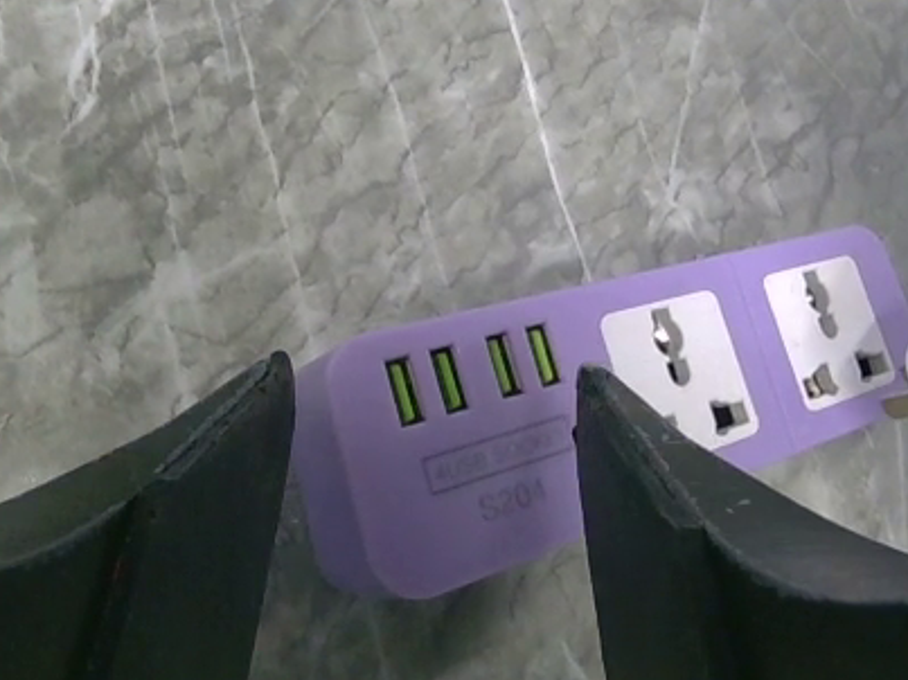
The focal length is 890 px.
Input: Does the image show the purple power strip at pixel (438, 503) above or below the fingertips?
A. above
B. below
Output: B
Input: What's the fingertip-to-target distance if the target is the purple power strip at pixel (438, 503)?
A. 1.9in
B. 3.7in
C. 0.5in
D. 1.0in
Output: D
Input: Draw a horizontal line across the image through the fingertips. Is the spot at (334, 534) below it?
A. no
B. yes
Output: B
